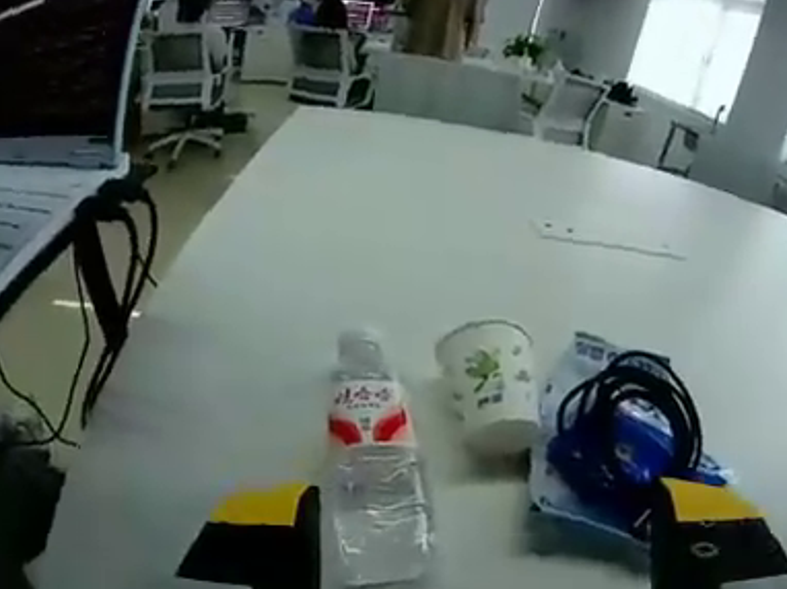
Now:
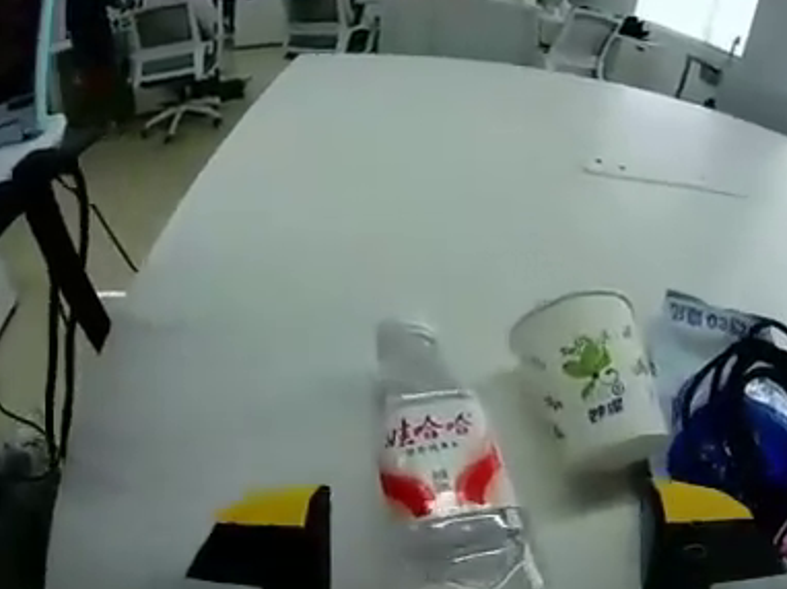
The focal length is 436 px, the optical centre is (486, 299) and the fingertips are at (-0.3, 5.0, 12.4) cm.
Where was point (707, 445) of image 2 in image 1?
[578, 442]
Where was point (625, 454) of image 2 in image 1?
[506, 436]
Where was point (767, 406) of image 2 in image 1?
[639, 420]
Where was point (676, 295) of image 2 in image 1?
[583, 336]
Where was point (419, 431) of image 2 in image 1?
[356, 395]
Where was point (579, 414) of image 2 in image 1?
[472, 403]
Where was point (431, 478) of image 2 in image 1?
[359, 422]
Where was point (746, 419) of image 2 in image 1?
[617, 427]
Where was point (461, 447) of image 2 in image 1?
[382, 407]
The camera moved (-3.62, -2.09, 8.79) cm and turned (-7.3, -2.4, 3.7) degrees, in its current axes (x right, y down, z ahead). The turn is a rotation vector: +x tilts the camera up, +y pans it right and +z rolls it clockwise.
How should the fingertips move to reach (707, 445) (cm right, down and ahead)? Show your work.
In image 1: (578, 442)
Lens distortion: too large to triangulate
Estimated depth ≈ 19.6 cm
Right of the camera ≈ 11.5 cm
Down from the camera ≈ 7.6 cm
From the fingertips = (right, down, depth) - fingertips = (11.5, 7.6, 19.6) - (-0.3, 5.0, 12.4) = (11.8, 2.6, 7.2) cm
If I closed now, would that point be between the fingertips? no
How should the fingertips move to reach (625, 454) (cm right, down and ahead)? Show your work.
In image 1: (506, 436)
Lens distortion: too large to triangulate
Estimated depth ≈ 18.7 cm
Right of the camera ≈ 6.5 cm
Down from the camera ≈ 7.2 cm
From the fingertips = (right, down, depth) - fingertips = (6.5, 7.2, 18.7) - (-0.3, 5.0, 12.4) = (6.8, 2.2, 6.3) cm
If I closed now, would that point be between the fingertips? no
